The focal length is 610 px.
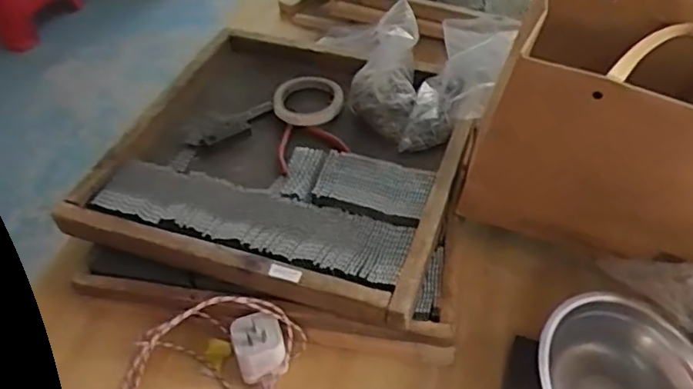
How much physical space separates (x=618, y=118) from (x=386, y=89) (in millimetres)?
337

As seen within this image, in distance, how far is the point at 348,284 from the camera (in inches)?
23.21

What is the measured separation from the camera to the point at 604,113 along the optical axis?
490mm

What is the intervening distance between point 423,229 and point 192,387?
282 millimetres

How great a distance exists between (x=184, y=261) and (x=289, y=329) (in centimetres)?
12.8

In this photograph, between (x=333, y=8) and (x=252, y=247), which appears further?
(x=333, y=8)

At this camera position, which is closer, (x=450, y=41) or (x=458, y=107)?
(x=458, y=107)

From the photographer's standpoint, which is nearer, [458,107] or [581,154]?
[581,154]

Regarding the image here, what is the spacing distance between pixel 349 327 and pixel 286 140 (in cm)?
27.6

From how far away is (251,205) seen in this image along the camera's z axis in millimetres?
685

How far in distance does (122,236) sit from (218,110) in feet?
0.823

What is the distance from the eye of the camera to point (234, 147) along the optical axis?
2.567 ft

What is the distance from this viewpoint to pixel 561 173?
55.3 cm

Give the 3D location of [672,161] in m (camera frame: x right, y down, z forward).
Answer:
(0.271, -0.027, 0.508)

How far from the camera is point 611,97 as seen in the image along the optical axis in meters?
0.489

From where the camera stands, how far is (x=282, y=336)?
0.609 m

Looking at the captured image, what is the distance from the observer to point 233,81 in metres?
0.844

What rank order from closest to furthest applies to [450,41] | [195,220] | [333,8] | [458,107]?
[195,220] → [458,107] → [450,41] → [333,8]

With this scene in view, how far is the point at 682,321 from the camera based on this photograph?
1.928 ft

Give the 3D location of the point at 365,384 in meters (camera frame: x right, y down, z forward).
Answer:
(0.019, 0.189, 0.606)

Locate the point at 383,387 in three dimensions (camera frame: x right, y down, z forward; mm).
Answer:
(36, 191, 602)

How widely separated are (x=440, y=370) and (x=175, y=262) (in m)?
0.293

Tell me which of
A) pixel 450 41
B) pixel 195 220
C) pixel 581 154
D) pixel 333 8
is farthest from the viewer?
pixel 333 8
